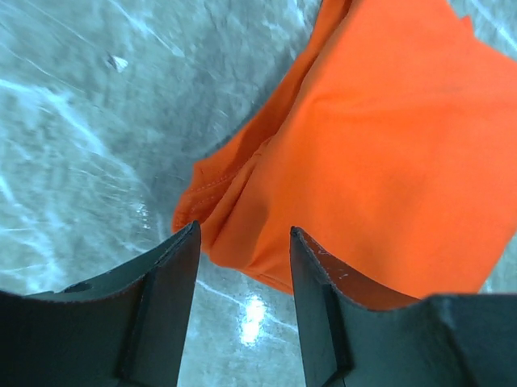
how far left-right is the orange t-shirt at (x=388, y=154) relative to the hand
9 cm to the right
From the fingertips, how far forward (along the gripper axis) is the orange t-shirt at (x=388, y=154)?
Approximately 6 cm
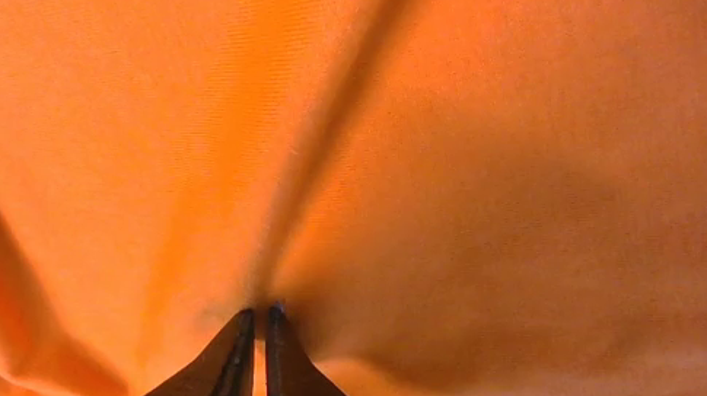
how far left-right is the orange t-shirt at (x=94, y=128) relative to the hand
3 cm to the left
